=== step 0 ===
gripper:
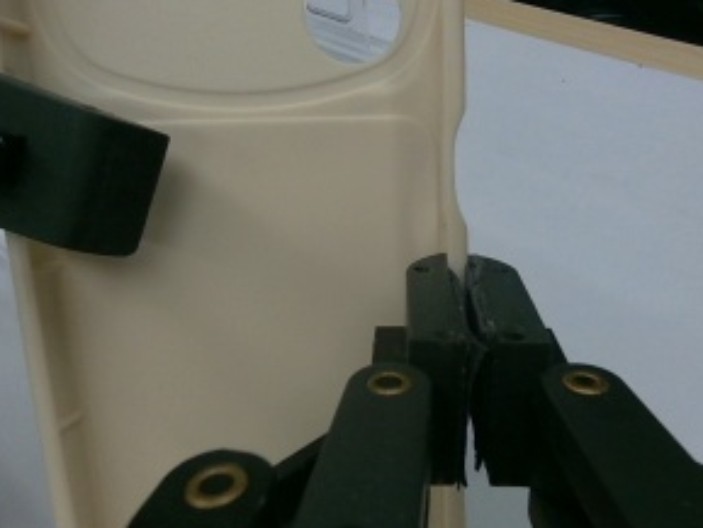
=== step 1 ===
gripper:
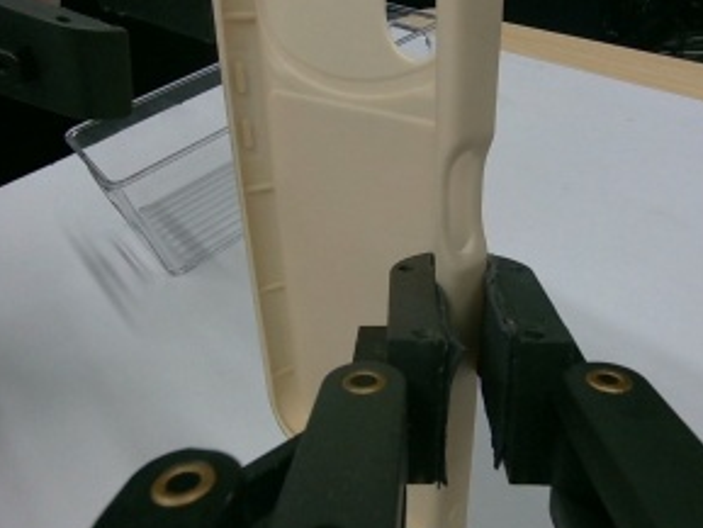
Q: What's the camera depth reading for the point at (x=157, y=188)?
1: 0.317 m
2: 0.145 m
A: 1
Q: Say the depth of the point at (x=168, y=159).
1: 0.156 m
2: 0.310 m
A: 2
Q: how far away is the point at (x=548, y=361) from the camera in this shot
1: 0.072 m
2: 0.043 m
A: 1
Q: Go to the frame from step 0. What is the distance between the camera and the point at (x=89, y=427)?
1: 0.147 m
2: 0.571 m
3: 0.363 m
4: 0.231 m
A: 1
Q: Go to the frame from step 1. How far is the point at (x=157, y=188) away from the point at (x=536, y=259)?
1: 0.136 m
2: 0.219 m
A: 2
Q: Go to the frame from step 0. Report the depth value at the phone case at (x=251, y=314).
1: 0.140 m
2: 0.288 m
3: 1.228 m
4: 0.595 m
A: 1
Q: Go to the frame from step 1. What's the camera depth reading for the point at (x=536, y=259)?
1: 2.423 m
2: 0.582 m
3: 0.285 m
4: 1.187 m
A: 3
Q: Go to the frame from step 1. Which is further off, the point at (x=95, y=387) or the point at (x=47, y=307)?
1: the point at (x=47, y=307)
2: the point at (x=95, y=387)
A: 1
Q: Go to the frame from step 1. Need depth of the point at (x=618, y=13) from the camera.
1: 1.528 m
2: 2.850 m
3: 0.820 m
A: 1
